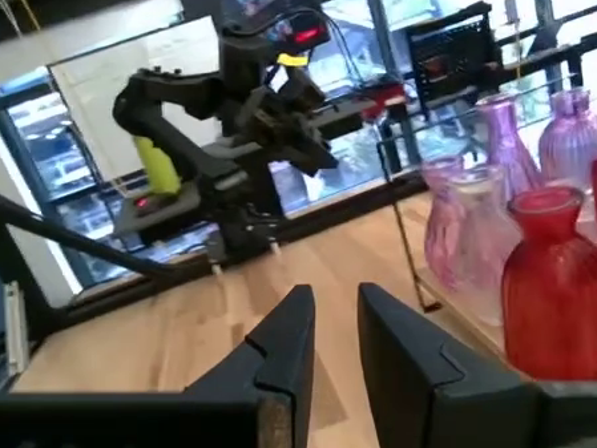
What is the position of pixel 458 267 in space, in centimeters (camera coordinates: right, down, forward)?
(12.5, 3.4, 33.8)

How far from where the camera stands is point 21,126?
3.227 meters

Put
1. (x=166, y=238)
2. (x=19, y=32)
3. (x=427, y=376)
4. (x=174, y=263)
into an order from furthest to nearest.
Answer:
1. (x=19, y=32)
2. (x=166, y=238)
3. (x=174, y=263)
4. (x=427, y=376)

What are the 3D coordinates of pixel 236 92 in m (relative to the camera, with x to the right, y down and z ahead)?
(-0.086, -0.181, 0.595)

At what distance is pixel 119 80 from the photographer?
123.84 inches

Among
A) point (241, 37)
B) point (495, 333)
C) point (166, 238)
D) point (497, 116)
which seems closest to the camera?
point (495, 333)

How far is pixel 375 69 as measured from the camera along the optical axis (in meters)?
3.282

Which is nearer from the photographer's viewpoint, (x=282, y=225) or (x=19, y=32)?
(x=282, y=225)

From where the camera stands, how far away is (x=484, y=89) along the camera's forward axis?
246.5cm

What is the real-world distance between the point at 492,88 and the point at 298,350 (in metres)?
2.778

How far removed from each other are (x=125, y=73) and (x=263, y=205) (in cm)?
253.3

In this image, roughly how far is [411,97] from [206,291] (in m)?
2.135

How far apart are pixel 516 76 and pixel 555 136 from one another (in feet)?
8.284

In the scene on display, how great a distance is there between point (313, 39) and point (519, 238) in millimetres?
1022

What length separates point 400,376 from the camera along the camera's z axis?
0.071 meters

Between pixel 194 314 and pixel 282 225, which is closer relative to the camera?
pixel 194 314

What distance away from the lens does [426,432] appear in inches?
2.42

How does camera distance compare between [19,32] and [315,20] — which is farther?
[19,32]

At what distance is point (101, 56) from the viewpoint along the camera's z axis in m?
3.082

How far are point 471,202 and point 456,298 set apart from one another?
9.8cm

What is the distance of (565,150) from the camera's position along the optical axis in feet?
1.221

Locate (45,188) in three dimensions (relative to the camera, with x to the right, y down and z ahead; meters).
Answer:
(-2.006, -0.285, 3.388)

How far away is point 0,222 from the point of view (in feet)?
2.206
